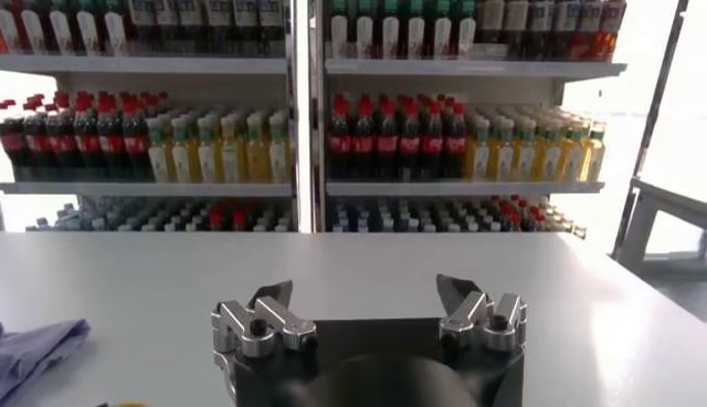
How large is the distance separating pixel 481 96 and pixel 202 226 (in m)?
1.12

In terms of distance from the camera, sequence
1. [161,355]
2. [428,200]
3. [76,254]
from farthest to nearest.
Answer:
[428,200], [76,254], [161,355]

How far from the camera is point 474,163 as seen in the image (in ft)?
3.70

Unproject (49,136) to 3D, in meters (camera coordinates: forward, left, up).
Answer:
(1.069, 0.910, 0.210)

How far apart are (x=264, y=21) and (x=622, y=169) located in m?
1.26

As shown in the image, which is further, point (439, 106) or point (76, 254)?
point (439, 106)

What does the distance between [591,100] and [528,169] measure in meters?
0.36

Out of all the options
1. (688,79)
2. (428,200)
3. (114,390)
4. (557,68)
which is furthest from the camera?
(688,79)

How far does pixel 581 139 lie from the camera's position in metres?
1.12

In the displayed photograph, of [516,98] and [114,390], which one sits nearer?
[114,390]

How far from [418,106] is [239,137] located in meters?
0.56

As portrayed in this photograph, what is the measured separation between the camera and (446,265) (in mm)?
518

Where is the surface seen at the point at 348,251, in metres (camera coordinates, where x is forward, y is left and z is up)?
(0.555, 0.014, -0.066)

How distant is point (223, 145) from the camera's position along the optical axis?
1097 millimetres

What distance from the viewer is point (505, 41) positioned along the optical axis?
1.06 meters

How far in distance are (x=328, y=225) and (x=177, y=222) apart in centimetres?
50.4

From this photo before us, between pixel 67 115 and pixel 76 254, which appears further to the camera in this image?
pixel 67 115

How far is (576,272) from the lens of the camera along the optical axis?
20.02 inches

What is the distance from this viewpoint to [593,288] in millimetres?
473

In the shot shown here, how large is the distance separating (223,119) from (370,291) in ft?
2.76

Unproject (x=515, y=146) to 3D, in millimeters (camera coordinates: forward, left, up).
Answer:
(1115, -481, 187)

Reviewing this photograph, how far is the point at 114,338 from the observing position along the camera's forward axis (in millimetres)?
369

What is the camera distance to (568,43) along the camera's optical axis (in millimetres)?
1065
